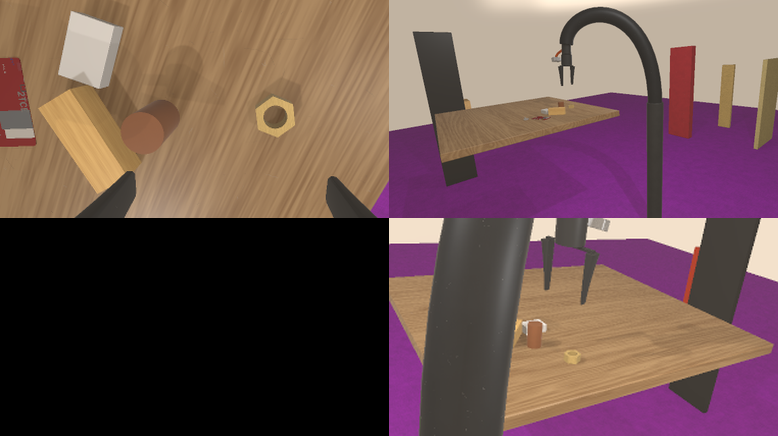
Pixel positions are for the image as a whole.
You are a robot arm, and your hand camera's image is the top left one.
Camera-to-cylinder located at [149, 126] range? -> 0.237 m.
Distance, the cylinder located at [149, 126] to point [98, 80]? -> 0.072 m.
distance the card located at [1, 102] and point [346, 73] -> 0.323 m.
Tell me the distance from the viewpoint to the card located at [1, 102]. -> 0.316 m.
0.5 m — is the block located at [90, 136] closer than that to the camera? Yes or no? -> Yes.
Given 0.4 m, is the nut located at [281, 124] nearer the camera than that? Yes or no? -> Yes.
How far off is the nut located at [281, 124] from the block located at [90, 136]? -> 0.164 m.
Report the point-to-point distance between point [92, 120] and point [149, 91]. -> 0.055 m.
